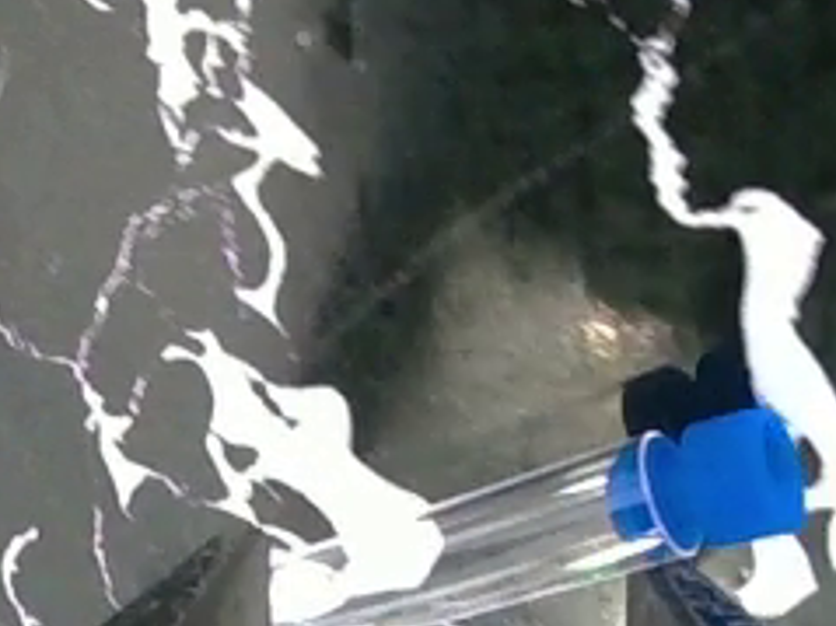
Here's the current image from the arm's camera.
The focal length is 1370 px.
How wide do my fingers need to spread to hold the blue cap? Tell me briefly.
1.2 cm

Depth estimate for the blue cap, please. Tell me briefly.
Close to 13.6 cm.

